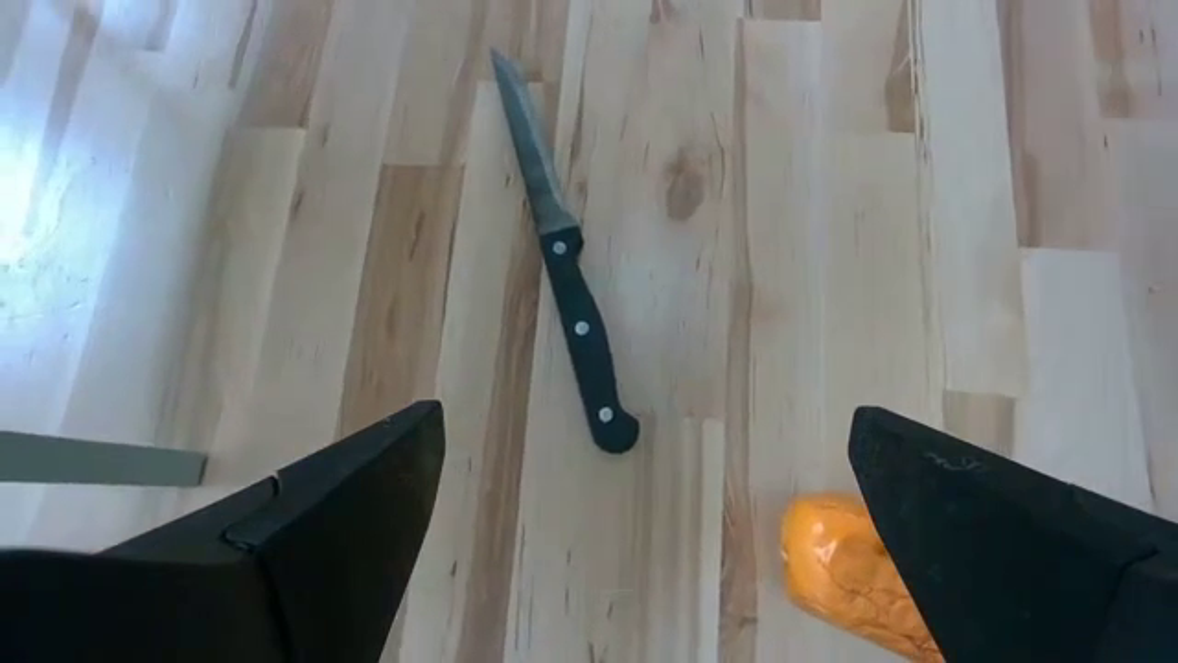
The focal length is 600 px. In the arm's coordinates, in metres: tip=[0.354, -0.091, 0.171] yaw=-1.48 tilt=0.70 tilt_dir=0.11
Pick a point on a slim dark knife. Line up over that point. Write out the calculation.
Slim dark knife: at (565, 302)
Spot straight below the gripper: (625, 506)
Gap right in the image: about -0.025 m
Gap up in the image: about 0.087 m
Image right, in the arm's axes = (cos(yaw), sin(yaw)) = (cos(-1.48), sin(-1.48)) = (0.091, -0.996)
Image up, in the arm's axes = (-sin(yaw), cos(yaw)) = (0.996, 0.091)
Move = gap right * image right + gap up * image up = -0.025 * (0.091, -0.996) + 0.087 * (0.996, 0.091) = (0.084, 0.033) m
New position = tip + move = (0.354, -0.091) + (0.084, 0.033) = (0.438, -0.058) m
Length of the move = sqrt(0.084^2 + 0.033^2) = 0.090 m
Already lined up (within 0.02 m)? 0.090 >= 0.02, so no
